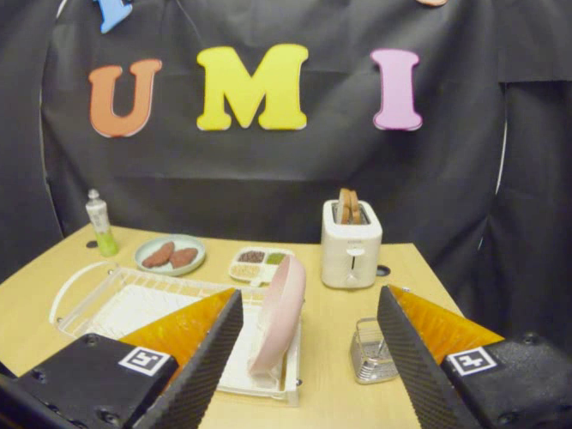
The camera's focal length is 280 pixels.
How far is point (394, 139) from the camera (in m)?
0.844
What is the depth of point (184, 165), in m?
0.821
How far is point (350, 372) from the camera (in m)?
0.339
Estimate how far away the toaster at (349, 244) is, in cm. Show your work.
True span ~ 12.4 cm
Edges: (321, 244), (380, 244)
Span in pixels = 380 - 321 = 59 px
Depth = focal length * true span / span in pixels = 280 * 12.4 / 59 = 58.8 cm
